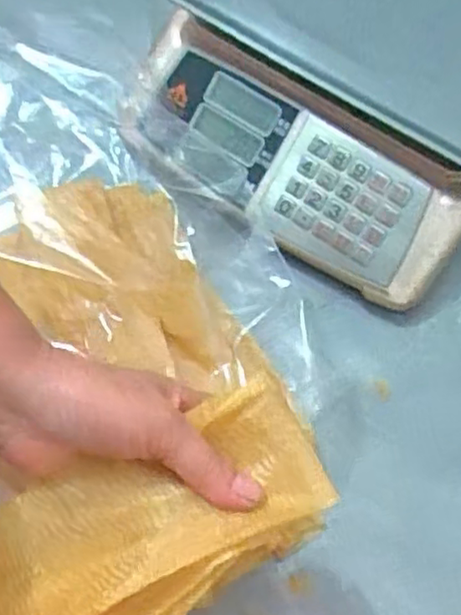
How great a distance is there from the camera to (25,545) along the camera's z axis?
29.5 centimetres

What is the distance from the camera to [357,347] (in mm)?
566

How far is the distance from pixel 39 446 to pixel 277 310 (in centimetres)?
32.3

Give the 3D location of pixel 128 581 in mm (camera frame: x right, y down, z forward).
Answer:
(-47, 126, 278)

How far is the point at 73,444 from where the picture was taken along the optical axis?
29.2cm

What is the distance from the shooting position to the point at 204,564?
285mm

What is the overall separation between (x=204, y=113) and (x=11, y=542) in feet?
1.457

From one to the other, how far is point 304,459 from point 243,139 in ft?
1.260

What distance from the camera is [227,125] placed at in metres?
0.626

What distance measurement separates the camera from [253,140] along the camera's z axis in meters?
0.616

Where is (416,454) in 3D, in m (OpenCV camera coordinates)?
(0.160, 0.127, 0.530)

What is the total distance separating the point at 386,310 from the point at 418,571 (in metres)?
0.228

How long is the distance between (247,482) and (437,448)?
28.5cm

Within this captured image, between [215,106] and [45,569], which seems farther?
[215,106]

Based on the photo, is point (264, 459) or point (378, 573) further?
point (378, 573)

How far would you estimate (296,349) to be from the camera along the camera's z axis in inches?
22.58

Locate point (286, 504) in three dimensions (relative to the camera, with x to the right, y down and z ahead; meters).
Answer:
(0.028, 0.097, 0.302)

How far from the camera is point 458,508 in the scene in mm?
512

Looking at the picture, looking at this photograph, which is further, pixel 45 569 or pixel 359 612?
pixel 359 612

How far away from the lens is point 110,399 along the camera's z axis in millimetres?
290

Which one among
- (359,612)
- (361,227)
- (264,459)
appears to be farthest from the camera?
(361,227)

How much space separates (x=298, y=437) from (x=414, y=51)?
1.372 feet

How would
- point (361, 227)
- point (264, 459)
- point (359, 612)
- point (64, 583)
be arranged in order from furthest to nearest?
1. point (361, 227)
2. point (359, 612)
3. point (264, 459)
4. point (64, 583)
